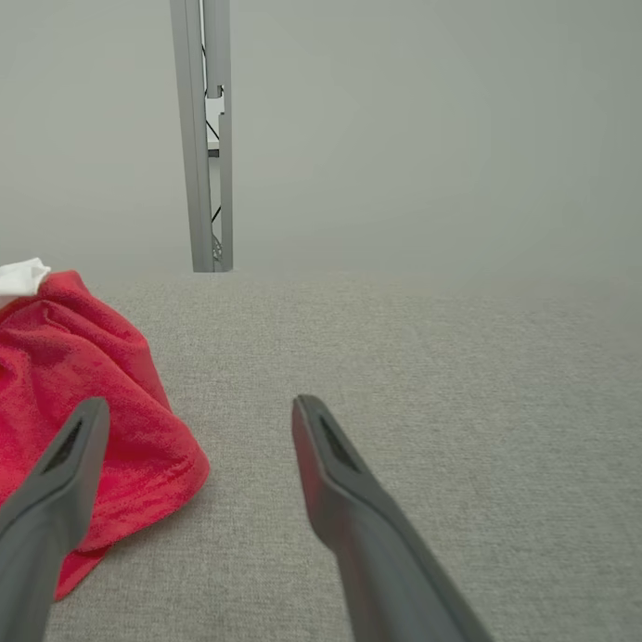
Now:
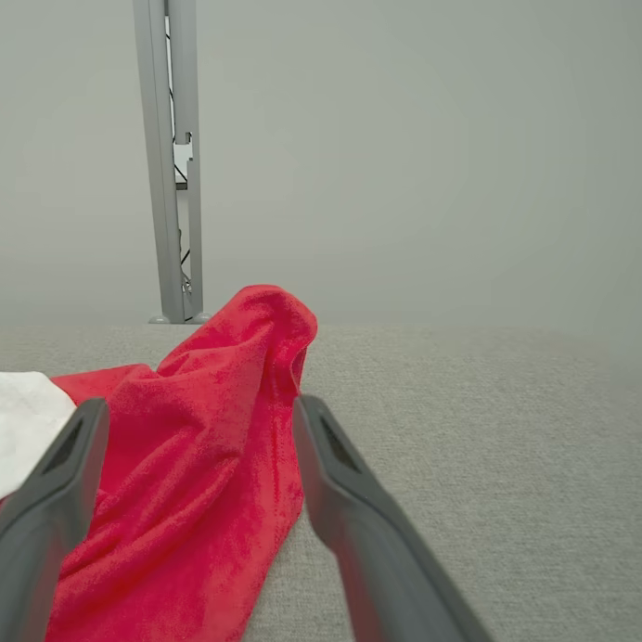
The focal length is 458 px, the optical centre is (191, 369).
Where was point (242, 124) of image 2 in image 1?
[274, 76]
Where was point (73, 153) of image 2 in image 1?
[107, 110]
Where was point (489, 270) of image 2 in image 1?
[523, 222]
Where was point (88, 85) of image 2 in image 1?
[121, 41]
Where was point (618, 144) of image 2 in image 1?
out of view
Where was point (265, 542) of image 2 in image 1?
hidden
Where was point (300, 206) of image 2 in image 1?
[331, 159]
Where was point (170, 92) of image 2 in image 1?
[202, 48]
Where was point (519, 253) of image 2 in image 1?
[554, 205]
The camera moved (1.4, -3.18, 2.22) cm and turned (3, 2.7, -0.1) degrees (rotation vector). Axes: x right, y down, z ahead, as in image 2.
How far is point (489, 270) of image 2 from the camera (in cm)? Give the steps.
In image 1: (523, 222)
Lens distortion: too large to triangulate
Depth by eye ≈ 66.5 cm
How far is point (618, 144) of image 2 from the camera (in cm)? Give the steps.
In image 1: out of view, so can't triangulate
Depth by eye ≈ 56.1 cm
